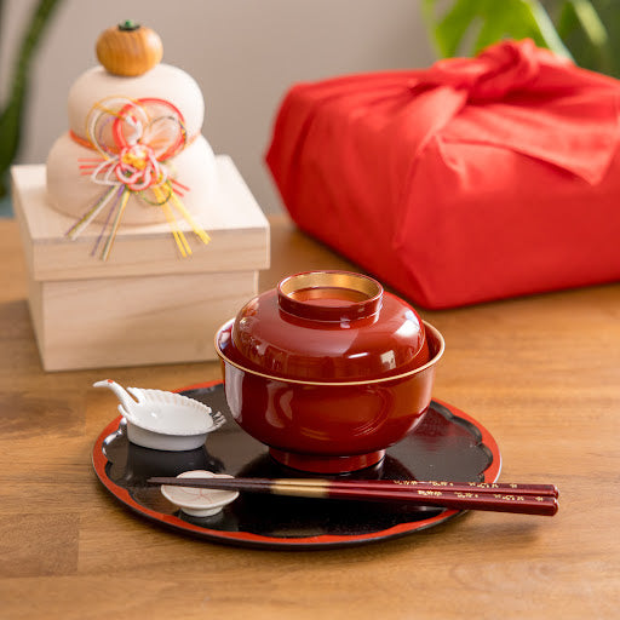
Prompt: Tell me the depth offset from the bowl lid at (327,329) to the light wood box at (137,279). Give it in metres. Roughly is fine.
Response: Around 0.21m.

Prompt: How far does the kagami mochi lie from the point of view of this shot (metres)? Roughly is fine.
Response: Around 0.99m.

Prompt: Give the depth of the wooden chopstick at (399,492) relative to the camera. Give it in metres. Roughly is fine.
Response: Around 0.82m.

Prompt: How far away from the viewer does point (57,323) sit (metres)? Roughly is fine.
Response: Around 1.02m.

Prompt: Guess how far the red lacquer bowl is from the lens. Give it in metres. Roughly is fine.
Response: Around 0.81m.

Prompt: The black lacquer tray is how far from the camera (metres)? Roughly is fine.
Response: Around 0.82m.

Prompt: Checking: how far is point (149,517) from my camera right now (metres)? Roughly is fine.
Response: Around 0.81m.

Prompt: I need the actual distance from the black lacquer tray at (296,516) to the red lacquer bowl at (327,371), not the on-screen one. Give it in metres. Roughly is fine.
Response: Around 0.08m.

